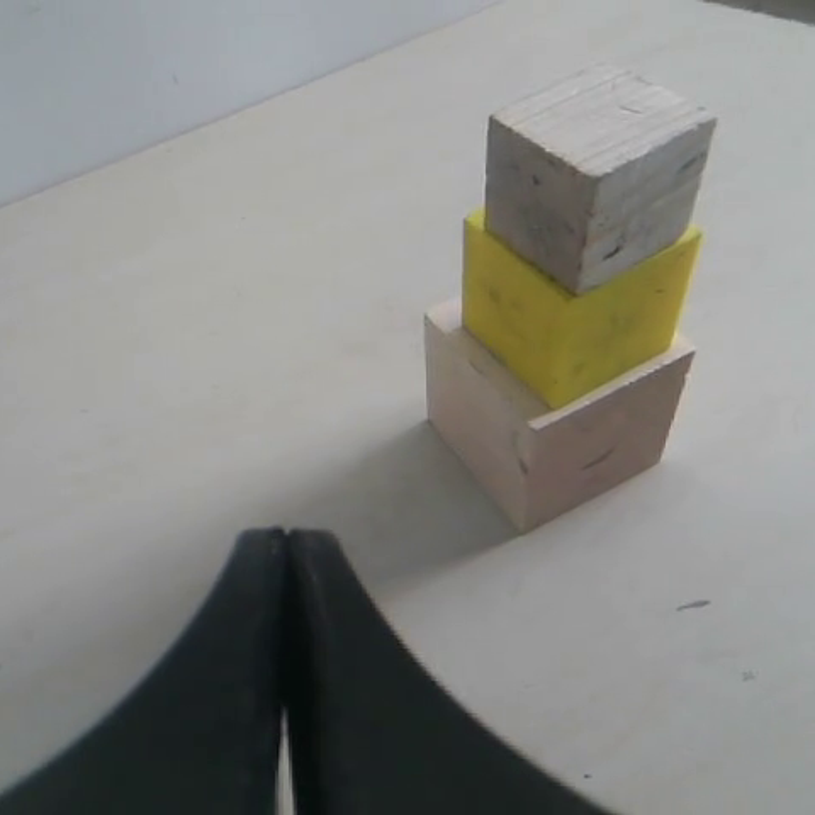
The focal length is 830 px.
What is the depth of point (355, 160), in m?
0.59
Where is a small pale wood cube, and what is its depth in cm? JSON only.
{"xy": [544, 459], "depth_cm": 34.3}
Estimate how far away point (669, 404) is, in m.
0.36
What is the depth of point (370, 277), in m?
0.51
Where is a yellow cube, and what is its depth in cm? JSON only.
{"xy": [562, 340], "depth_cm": 30.1}
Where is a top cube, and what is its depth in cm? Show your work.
Position in the image: (596, 162)
Edge pixels: (490, 126), (686, 224)
Apparent size = √((686 - 490)² + (224 - 126)²) = 219 px
Actual size ≈ 7.3 cm
Distance from the camera = focal length · actual size / apparent size = 830 · 7.3 / 219 = 27.7 cm
